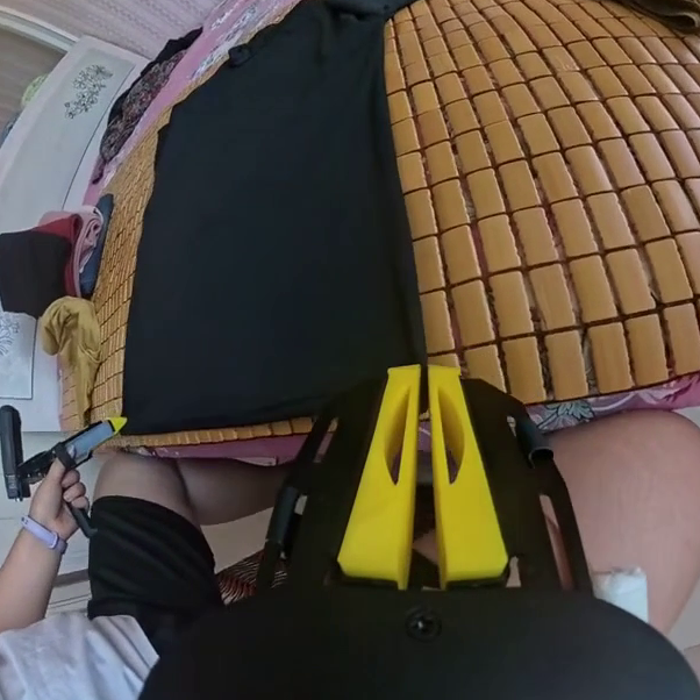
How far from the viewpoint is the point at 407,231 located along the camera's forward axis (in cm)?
20.7

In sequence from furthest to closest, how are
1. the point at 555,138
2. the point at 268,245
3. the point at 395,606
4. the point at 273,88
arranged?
the point at 273,88 > the point at 268,245 > the point at 555,138 > the point at 395,606

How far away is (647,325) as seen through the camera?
0.122 metres

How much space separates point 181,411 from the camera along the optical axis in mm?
330

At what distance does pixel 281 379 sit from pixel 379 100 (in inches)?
9.78

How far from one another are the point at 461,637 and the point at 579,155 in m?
0.236

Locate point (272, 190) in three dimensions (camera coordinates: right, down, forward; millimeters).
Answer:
(-80, -153, 302)

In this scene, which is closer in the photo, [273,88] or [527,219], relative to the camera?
[527,219]

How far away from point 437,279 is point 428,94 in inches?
6.61

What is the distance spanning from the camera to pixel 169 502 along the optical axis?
434 millimetres

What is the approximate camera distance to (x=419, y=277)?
199mm

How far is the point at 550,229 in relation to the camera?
15.7 centimetres

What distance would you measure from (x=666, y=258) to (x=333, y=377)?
22.3 centimetres

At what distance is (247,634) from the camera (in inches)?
1.70

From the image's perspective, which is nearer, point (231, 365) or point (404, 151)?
point (404, 151)

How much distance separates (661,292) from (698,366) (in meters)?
0.046

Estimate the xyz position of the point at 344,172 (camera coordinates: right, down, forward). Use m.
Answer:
(-0.010, -0.144, 0.251)

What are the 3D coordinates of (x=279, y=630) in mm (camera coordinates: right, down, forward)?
(-15, 46, 43)

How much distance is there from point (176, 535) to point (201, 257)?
339 millimetres

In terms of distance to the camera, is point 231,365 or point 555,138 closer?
point 555,138

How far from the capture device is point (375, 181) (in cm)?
23.1

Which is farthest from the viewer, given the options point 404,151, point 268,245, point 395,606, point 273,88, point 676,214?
point 273,88

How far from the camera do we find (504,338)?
167 millimetres
